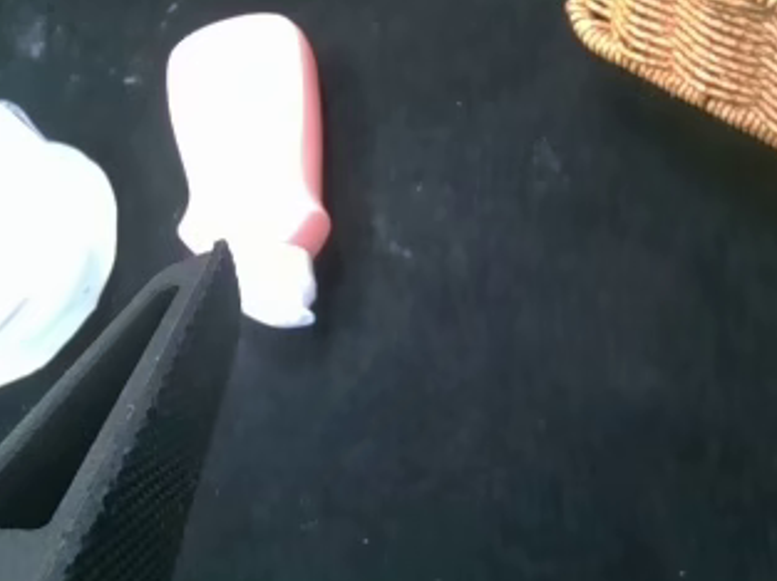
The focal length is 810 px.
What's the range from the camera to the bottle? ~0.275 metres
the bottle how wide ~0.048 metres
